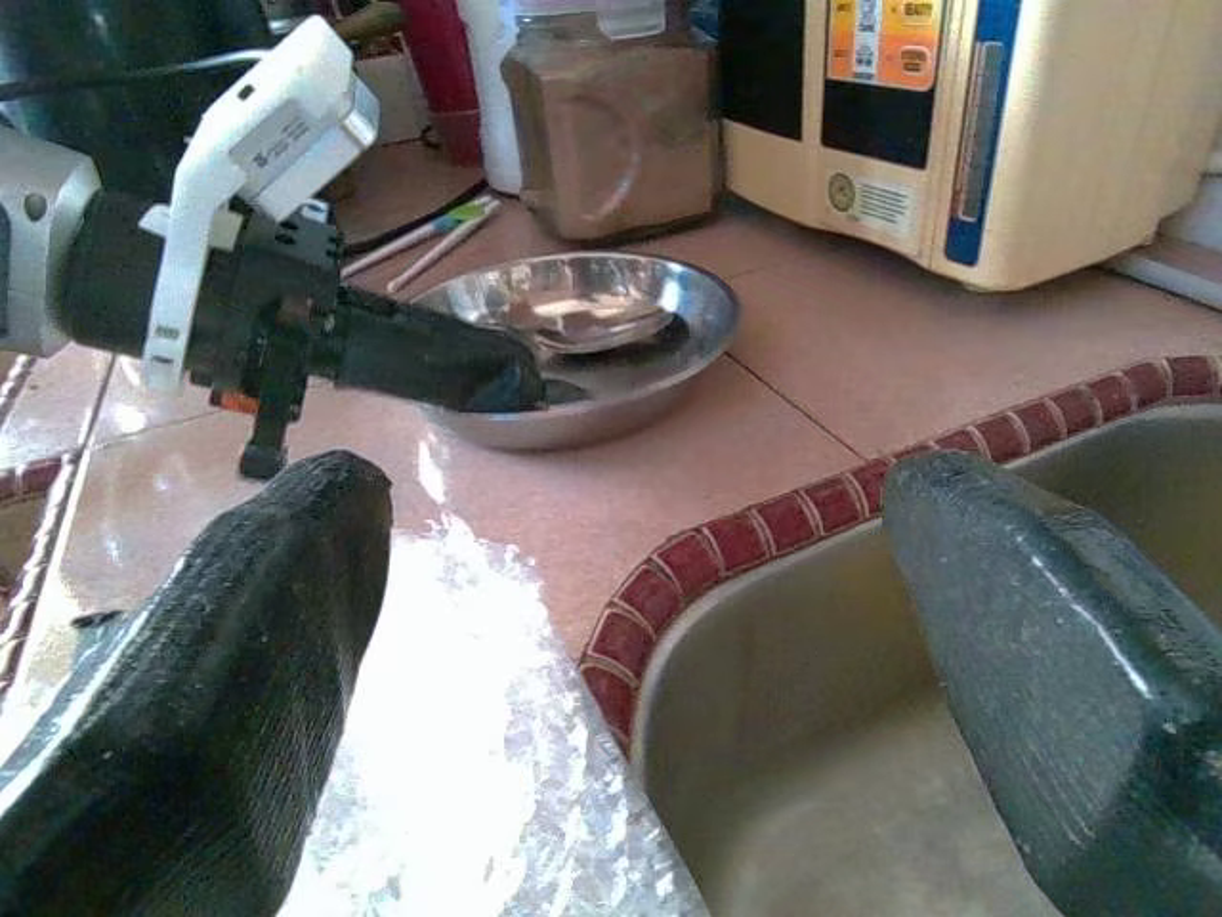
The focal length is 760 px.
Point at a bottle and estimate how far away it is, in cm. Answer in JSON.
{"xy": [608, 77], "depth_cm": 42.7}
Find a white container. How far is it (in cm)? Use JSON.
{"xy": [499, 153], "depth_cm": 58.4}
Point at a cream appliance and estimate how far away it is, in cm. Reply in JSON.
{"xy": [1003, 142], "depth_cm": 30.2}
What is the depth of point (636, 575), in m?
0.243
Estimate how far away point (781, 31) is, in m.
0.394
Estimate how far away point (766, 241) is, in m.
0.463
